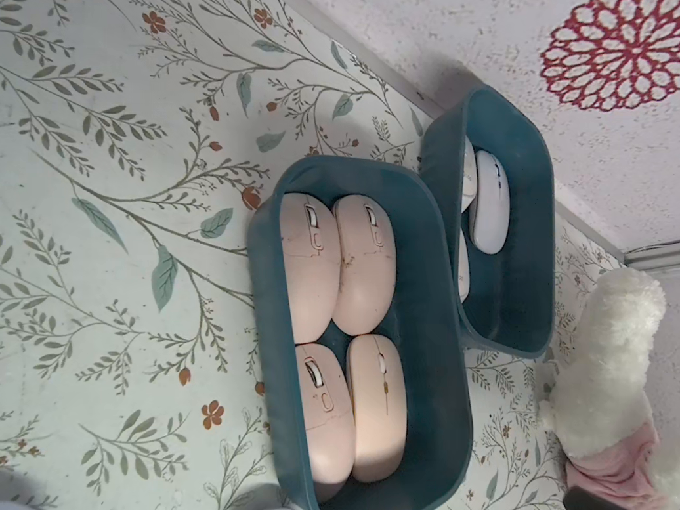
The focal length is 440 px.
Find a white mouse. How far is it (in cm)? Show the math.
Position in the image: (491, 208)
Endpoints: (485, 252), (495, 157)
Span in the image = √((495 - 485)² + (252 - 157)²) = 96 px
True span ≈ 10.8 cm
Depth = focal length · true span / span in the image = 440 · 10.8 / 96 = 49.5 cm
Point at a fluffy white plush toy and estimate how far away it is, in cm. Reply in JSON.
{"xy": [596, 410], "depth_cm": 48.0}
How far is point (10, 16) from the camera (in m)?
0.254
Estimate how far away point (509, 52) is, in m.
0.455
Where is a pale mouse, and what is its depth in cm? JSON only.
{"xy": [368, 249], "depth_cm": 36.4}
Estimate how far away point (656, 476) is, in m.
0.436
